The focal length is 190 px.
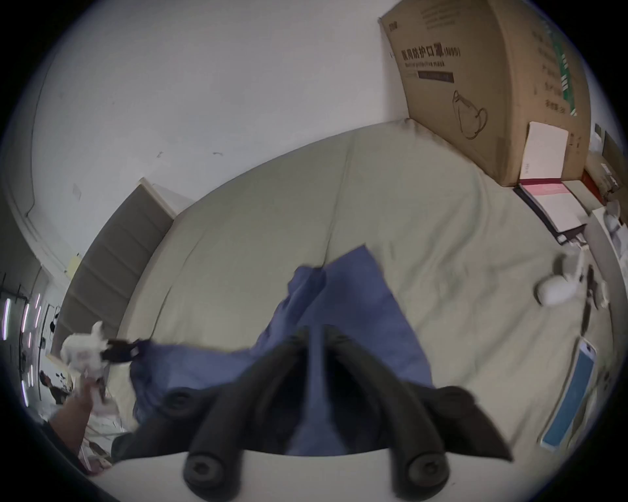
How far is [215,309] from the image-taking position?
328 mm

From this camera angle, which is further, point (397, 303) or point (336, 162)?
point (336, 162)

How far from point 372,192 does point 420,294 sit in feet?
0.79

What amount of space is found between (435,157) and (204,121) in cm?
95.7

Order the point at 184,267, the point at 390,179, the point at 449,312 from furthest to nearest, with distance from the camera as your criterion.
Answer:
the point at 184,267
the point at 390,179
the point at 449,312

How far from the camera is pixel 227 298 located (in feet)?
1.09

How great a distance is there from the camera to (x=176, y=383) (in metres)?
0.24

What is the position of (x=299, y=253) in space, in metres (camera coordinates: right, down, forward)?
(-0.027, 0.003, 0.334)

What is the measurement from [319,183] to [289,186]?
0.10 metres

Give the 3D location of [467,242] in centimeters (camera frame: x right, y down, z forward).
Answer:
(23.0, -1.3, 21.6)

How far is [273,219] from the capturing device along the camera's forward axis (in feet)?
1.45

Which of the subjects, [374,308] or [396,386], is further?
[374,308]

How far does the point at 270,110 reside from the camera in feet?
2.11

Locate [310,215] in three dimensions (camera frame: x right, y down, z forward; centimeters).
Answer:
(-0.7, -7.8, 39.4)

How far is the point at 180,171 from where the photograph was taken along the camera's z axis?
0.83m

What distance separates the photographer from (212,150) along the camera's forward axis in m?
0.77

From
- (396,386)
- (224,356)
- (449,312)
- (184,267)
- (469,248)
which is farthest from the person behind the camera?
(184,267)

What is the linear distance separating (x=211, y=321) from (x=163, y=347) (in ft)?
0.64

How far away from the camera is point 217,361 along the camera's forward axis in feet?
0.82

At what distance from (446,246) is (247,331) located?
33.6 centimetres

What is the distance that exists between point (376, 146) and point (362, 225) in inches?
13.98

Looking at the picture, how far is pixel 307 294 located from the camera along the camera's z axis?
27.1 centimetres

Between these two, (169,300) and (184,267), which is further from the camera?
(184,267)
